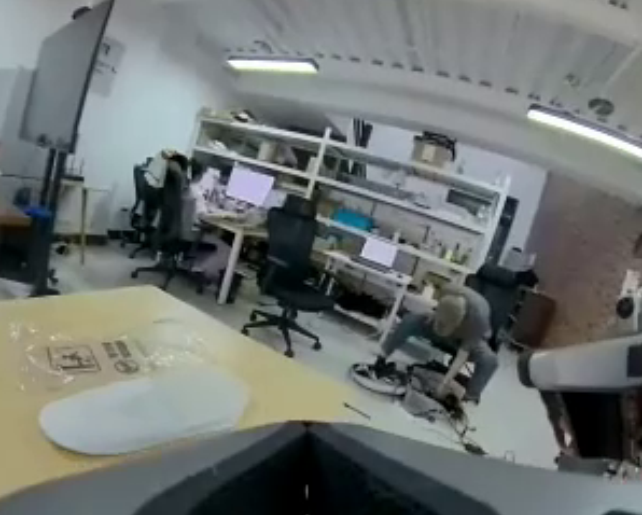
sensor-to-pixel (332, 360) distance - 8.4 ft
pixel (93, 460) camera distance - 0.9 ft
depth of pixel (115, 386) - 1.3 ft
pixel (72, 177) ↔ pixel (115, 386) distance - 10.3 ft
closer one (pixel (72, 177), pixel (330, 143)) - Pixel (72, 177)
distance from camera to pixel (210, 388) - 1.6 ft
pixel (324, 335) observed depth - 9.9 ft
